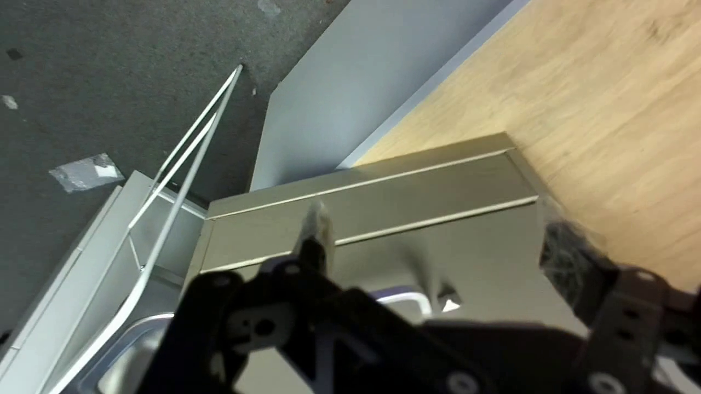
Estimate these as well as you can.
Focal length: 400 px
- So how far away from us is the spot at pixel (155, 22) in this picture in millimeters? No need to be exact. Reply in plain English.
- 1242 millimeters.
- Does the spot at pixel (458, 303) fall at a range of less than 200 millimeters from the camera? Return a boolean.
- false
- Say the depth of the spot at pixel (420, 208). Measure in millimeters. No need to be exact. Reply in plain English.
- It's 433 millimeters away.
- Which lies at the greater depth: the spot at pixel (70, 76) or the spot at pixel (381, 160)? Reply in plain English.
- Probably the spot at pixel (70, 76).
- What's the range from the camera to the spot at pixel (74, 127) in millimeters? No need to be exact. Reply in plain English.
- I'd estimate 1409 millimeters.
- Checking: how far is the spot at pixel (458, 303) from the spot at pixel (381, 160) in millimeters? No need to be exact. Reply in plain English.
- Roughly 258 millimeters.
